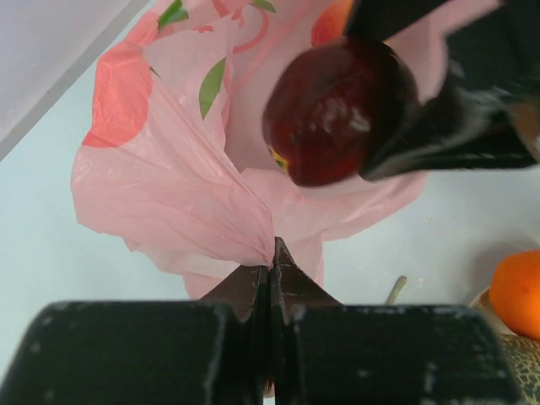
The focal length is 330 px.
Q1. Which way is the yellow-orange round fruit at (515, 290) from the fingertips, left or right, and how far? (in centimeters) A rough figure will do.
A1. 19cm to the right.

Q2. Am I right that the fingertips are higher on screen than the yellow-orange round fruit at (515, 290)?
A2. Yes.

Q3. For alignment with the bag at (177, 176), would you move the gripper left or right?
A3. Left.

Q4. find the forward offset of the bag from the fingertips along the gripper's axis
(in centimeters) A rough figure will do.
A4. Approximately 2cm.

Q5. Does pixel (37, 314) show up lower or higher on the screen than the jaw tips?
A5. Lower.

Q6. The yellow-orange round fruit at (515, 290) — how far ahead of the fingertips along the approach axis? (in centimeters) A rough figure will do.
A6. Approximately 3cm.

